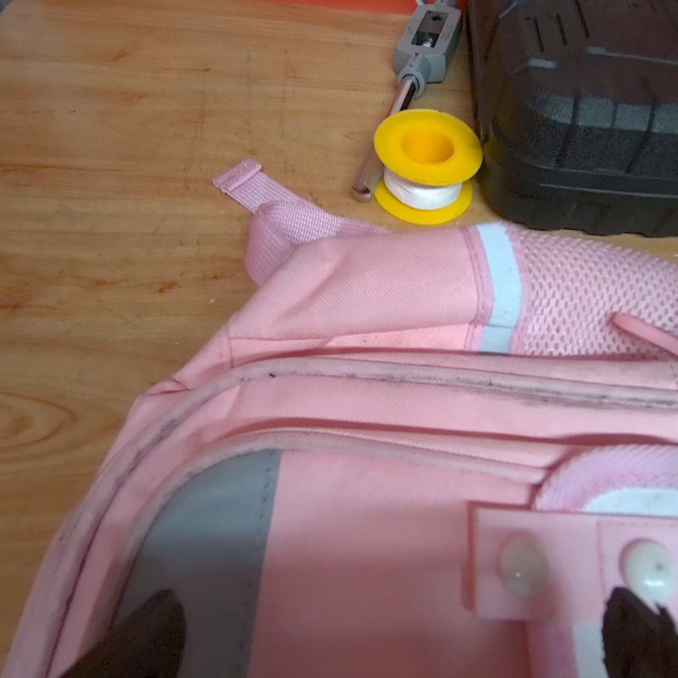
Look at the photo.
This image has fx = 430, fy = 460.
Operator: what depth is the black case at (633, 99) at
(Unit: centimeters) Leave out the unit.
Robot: 18.1
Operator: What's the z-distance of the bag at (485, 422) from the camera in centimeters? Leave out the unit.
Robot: 12.7
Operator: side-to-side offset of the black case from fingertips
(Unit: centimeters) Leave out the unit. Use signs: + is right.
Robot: +10.5
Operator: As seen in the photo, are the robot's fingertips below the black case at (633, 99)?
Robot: yes
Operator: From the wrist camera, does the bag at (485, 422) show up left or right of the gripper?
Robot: right
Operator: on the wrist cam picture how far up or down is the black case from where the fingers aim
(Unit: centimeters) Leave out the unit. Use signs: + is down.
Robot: -10.1
